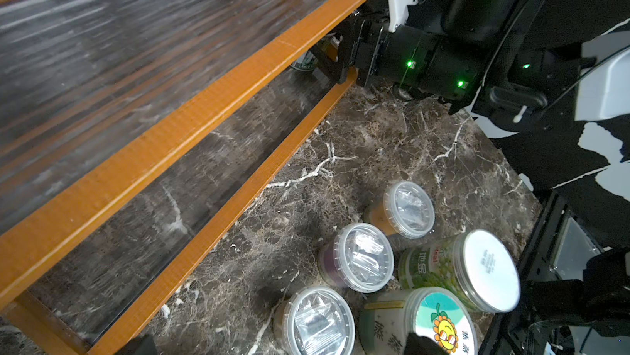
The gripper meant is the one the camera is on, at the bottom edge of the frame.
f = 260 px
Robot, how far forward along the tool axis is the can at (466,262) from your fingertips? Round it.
0.16 meters more.
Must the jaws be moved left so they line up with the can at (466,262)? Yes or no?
no
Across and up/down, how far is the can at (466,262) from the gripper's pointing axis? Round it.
It's 0.20 meters right and 0.09 meters down.
